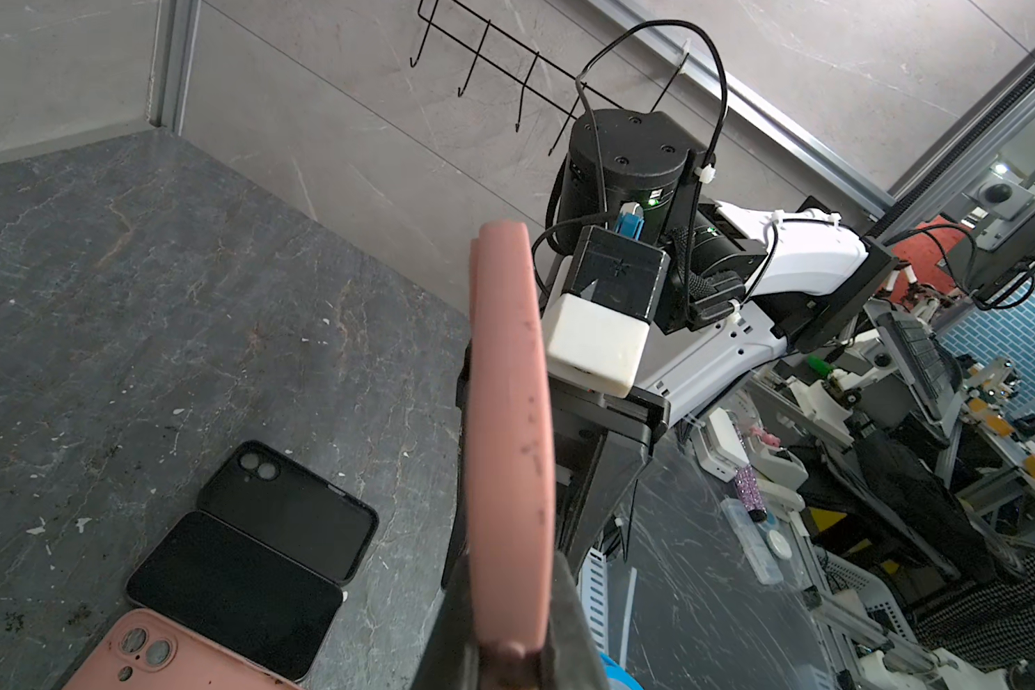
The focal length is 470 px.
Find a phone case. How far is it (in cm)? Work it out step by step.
Position in the image: (264, 494)
Edges: (218, 469), (366, 549)
Apparent size = sqrt((366 - 218)^2 + (549 - 469)^2) = 168 px
Physical size ≈ 14.9 cm
Distance = focal length * physical size / apparent size = 470 * 14.9 / 168 = 41.7 cm
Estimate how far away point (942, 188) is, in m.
0.596
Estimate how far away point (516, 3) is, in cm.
62.0
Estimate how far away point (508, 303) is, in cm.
8.3
